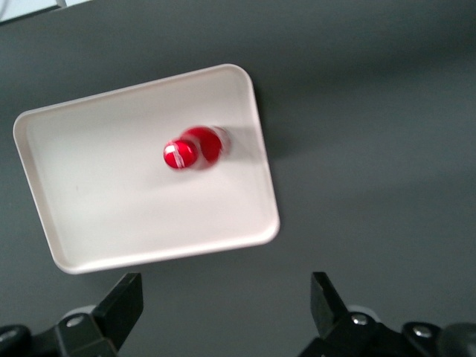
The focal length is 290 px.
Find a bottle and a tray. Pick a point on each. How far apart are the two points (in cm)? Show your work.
Bottle: at (192, 148), depth ≈ 30.0 cm
Tray: at (111, 216), depth ≈ 43.3 cm
Gap across the image ≈ 17.1 cm
Depth gap = 43.3 - 30.0 = 13.3 cm
Total distance = √(gap across the image² + depth gap²) = √(17.1² + 13.3²) = 21.7 cm
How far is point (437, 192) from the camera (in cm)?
39.1
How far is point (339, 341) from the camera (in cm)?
8.3
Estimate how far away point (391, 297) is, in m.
0.42
